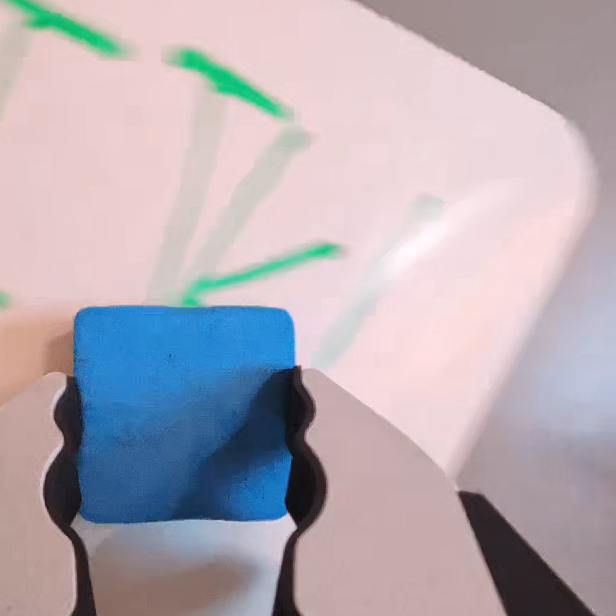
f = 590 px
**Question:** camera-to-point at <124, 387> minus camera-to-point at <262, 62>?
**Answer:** -4 cm

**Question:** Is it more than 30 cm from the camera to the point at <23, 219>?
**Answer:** no

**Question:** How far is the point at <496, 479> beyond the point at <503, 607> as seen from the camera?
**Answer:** 9 cm

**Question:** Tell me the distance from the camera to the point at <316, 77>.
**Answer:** 17 cm

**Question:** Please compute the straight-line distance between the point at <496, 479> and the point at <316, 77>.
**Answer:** 12 cm

